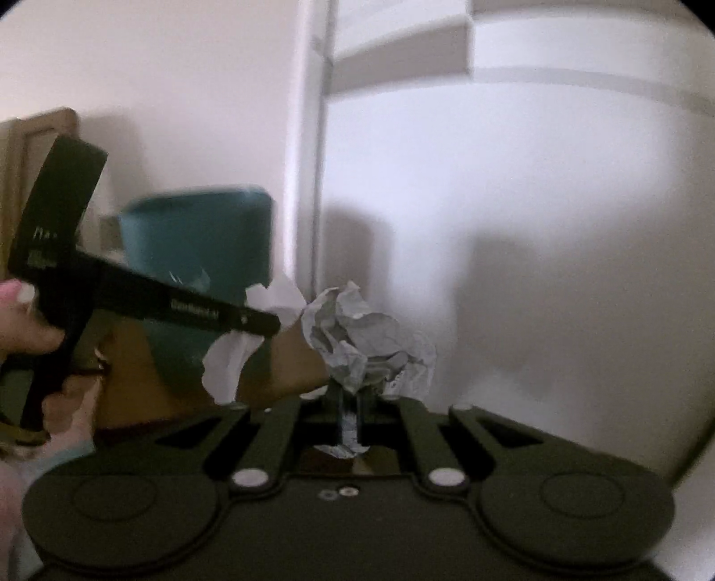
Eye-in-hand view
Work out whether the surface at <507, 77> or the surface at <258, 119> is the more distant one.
The surface at <258, 119>.
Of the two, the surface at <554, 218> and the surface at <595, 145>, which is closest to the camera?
The surface at <595, 145>.
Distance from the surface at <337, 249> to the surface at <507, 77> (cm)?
About 49.9 cm.
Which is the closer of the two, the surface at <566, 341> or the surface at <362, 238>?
The surface at <566, 341>.
